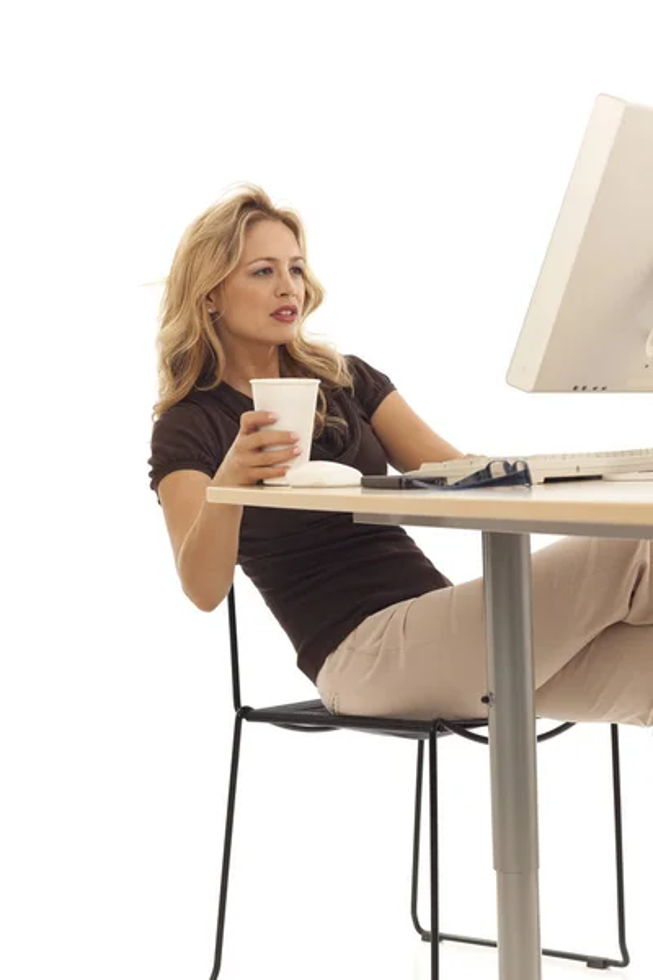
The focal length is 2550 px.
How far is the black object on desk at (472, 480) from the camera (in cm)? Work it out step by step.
Edges: (360, 480), (529, 472)
Real size: about 19.1 cm
Size in pixels = sqrt((529 - 360)^2 + (480 - 472)^2) = 169 px
Depth = focal length * real size / size in pixels = 2550 * 19.1 / 169 = 288.2 cm
